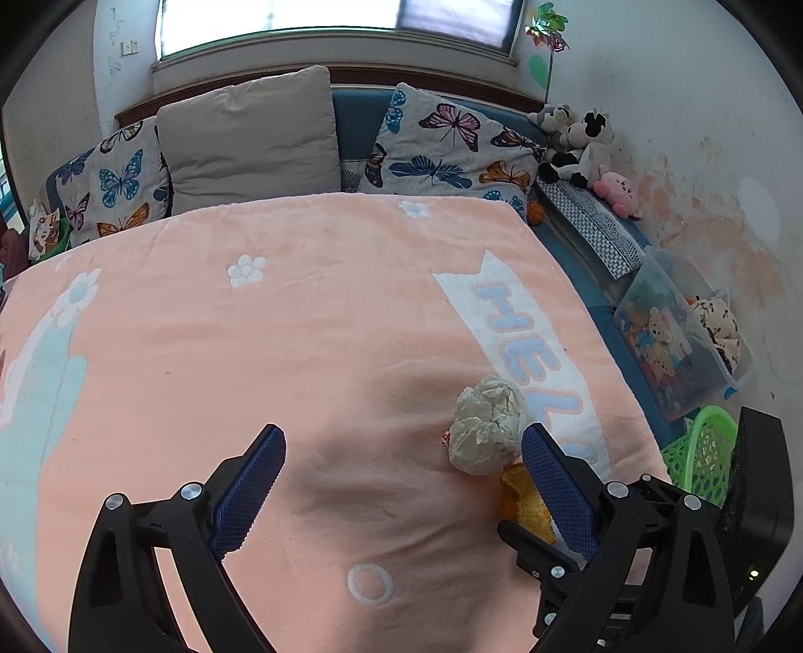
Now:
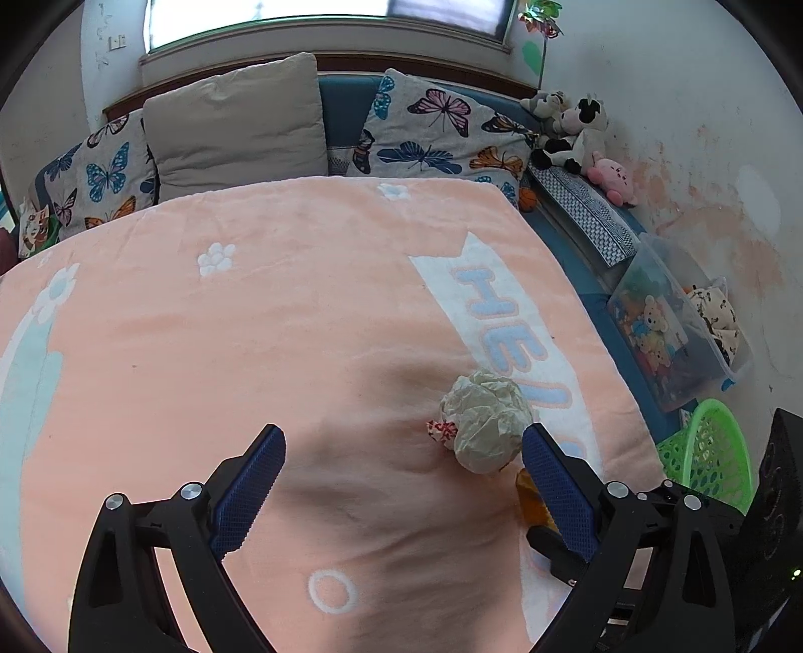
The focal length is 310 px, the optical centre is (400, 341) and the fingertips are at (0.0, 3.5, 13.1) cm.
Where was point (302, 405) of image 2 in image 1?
[339, 411]
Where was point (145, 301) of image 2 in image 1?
[175, 309]
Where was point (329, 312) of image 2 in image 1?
[362, 325]
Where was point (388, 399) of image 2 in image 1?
[418, 405]
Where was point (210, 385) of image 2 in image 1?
[246, 392]
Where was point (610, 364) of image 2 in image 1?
[616, 374]
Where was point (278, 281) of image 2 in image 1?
[311, 295]
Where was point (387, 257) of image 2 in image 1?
[413, 274]
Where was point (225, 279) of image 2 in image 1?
[257, 290]
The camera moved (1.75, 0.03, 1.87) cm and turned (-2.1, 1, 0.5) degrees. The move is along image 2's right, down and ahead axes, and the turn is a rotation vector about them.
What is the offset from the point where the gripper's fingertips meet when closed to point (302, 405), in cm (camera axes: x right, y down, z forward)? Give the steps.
Same point in image 1: (339, 411)
Lens distortion: too large to triangulate
Depth by eye: about 18.2 cm
Right of the camera: about -6.1 cm
Down from the camera: about 3.9 cm
From the fingertips = (right, down, depth) - fingertips = (-6.1, 3.9, 18.2) - (0.0, 3.5, 13.1) = (-6.1, 0.4, 5.1) cm
Is that point where the fingertips would close? no
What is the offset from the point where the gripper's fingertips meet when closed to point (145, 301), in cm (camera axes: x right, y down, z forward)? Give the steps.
Same point in image 1: (175, 309)
Lens distortion: too large to triangulate
Depth by eye: about 20.4 cm
Right of the camera: about -22.8 cm
Down from the camera: about -3.6 cm
From the fingertips = (right, down, depth) - fingertips = (-22.8, -3.6, 20.4) - (0.0, 3.5, 13.1) = (-22.8, -7.1, 7.3) cm
Is that point where the fingertips would close? no
